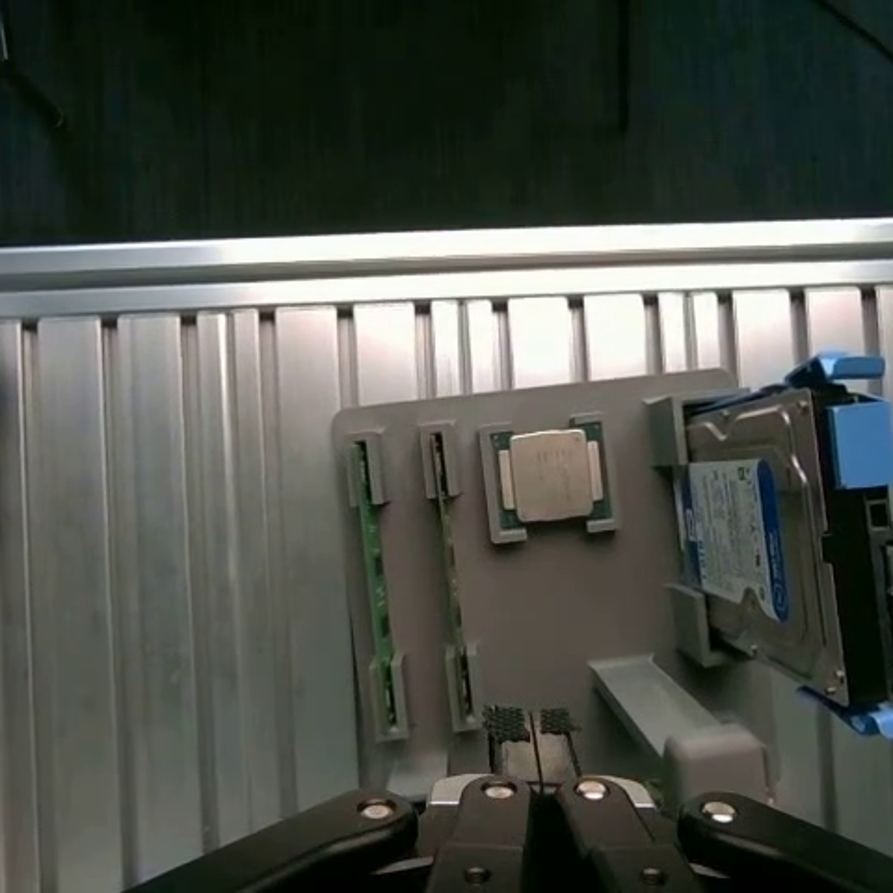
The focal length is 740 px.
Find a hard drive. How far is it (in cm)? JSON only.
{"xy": [782, 484], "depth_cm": 25.1}
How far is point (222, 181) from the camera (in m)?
1.226
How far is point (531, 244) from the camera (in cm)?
38.4
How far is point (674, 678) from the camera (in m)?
0.371
